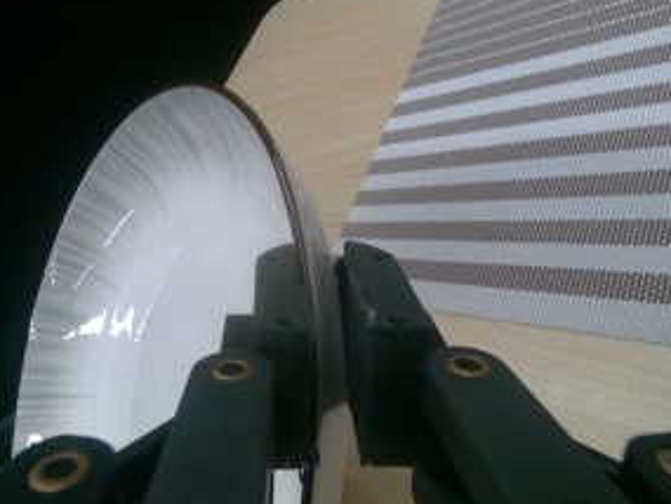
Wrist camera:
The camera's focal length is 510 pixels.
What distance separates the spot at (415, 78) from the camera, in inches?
13.7 in
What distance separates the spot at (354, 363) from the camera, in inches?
3.4 in
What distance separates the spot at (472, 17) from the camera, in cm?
34.4 cm
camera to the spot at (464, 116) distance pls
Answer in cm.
30.0 cm
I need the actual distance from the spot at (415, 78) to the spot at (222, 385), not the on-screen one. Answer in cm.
32.1 cm
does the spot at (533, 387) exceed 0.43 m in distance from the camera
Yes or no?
no
